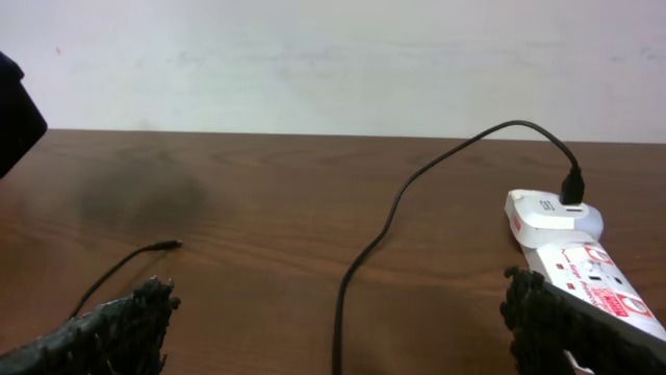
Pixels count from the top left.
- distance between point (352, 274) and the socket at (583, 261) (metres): 0.198
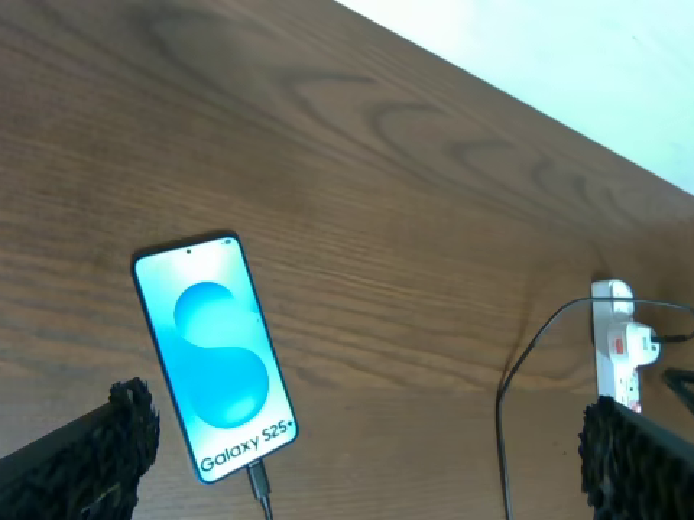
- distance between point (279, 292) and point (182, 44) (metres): 0.200
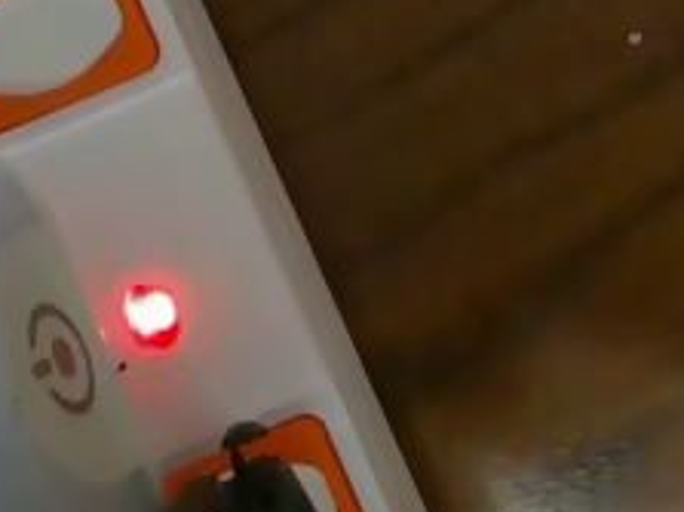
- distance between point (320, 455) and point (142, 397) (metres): 0.019
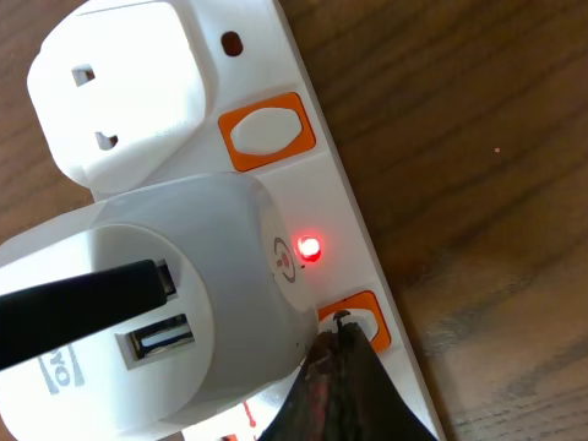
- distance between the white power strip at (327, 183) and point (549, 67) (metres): 0.069
